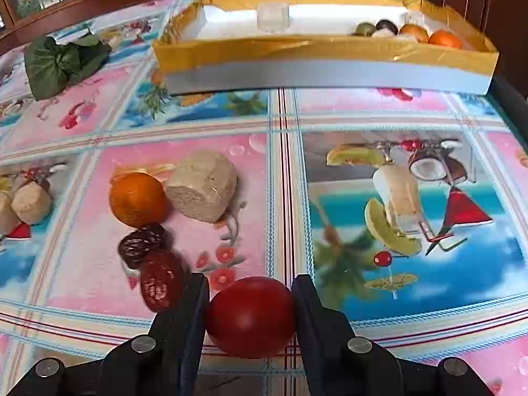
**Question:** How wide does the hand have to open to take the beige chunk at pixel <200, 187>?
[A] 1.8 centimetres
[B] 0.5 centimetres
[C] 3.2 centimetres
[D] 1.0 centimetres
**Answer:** [C] 3.2 centimetres

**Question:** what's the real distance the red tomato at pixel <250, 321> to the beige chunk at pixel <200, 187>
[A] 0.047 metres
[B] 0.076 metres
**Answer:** [B] 0.076 metres

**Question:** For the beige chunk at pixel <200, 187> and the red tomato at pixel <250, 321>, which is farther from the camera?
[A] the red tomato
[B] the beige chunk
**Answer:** [B] the beige chunk

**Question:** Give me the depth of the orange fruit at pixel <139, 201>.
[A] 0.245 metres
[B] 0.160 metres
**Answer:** [B] 0.160 metres

